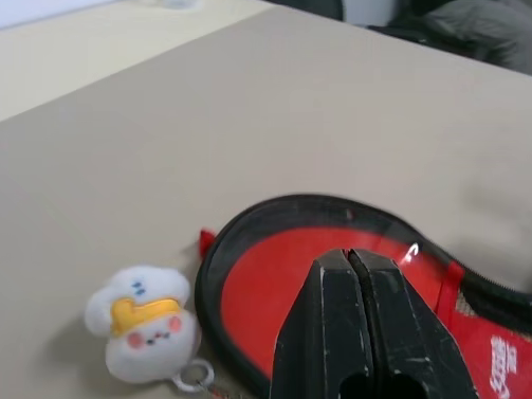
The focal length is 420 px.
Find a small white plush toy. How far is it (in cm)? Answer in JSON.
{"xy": [138, 310], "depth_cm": 21.4}
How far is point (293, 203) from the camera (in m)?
0.305
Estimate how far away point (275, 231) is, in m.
0.292
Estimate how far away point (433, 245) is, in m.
0.287
